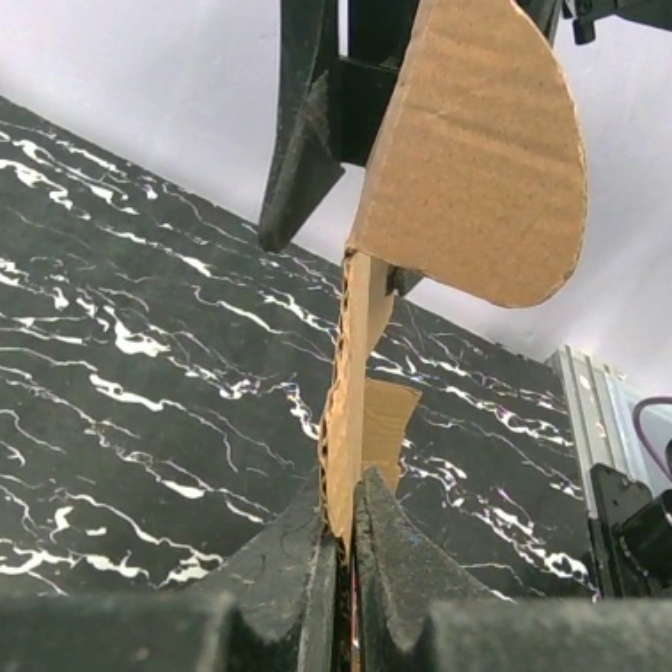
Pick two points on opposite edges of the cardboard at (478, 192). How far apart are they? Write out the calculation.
Actual size ≈ 4.1 cm
Edges: (449, 284), (533, 25)
Size in pixels = √((533 - 449)² + (284 - 25)²) = 272 px
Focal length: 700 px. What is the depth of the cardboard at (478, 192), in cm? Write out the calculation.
Depth = focal length × actual size / size in pixels = 700 × 4.1 / 272 = 10.6 cm
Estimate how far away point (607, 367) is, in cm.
83.9
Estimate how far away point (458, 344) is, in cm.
72.4
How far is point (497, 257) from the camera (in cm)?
11.5
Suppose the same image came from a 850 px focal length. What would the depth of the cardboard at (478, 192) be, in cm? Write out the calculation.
Depth = focal length × actual size / size in pixels = 850 × 4.1 / 272 = 12.8 cm
